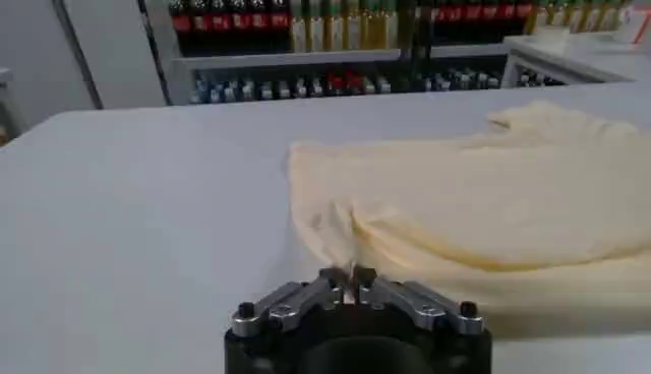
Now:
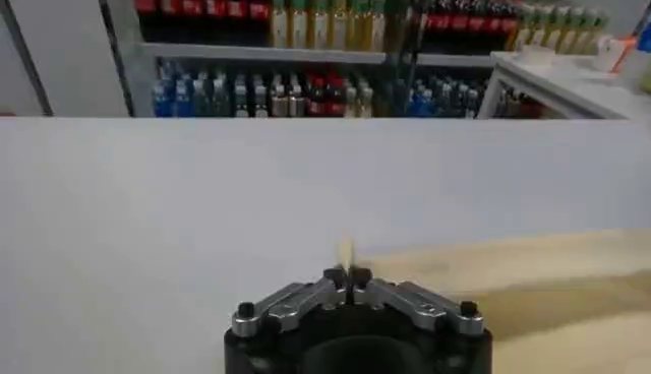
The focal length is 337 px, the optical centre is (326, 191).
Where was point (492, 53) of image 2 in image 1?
[505, 38]
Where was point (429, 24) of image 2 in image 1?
[442, 17]
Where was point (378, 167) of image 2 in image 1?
[366, 129]
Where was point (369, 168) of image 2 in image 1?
[358, 130]
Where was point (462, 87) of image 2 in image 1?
[481, 77]
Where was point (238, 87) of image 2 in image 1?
[265, 92]
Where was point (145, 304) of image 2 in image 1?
[165, 216]
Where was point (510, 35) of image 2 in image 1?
[527, 20]
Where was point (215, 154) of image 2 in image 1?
[228, 127]
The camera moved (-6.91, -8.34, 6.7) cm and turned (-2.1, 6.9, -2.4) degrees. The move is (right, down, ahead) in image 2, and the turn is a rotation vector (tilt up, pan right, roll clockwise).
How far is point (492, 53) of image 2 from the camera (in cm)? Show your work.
In image 1: (505, 38)
Lens distortion: small
Without the rotation = (505, 38) rotated by (2.1, -6.9, 2.4) degrees = (464, 38)
Parallax in x = 464 - 492 = -28 px
Pixels from centre = 464 - 326 = 138 px
Depth = (focal length · move right - pixels from centre · move ahead) / parallax = (337 · (-6.91) - 138 · 6.7) / (-28) = (-2328.67 - 924.6) / (-28) = -3253.27 / (-28) = 116.2 cm
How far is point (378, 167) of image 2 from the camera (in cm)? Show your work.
In image 1: (366, 129)
Lens distortion: small
Without the rotation = (366, 129) rotated by (2.1, -6.9, 2.4) degrees = (328, 118)
Parallax in x = 328 - 378 = -50 px
Pixels from centre = 328 - 326 = 2 px
Depth = (focal length · move right - pixels from centre · move ahead) / parallax = (337 · (-6.91) - 2 · 6.7) / (-50) = (-2328.67 - 13.4) / (-50) = -2342.07 / (-50) = 46.8 cm
